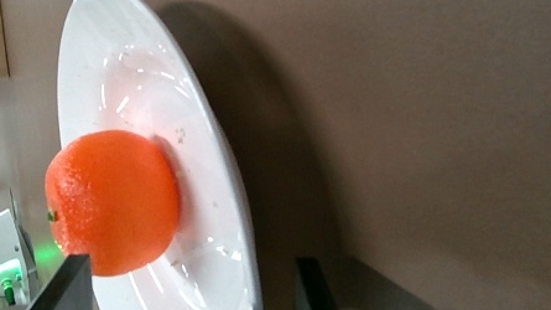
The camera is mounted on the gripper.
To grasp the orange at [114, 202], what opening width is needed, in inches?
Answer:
2.5 in
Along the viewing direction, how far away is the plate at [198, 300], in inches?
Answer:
9.7 in
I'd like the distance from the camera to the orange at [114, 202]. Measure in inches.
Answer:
8.7 in
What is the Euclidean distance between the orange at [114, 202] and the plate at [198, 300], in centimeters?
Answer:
7.3 cm
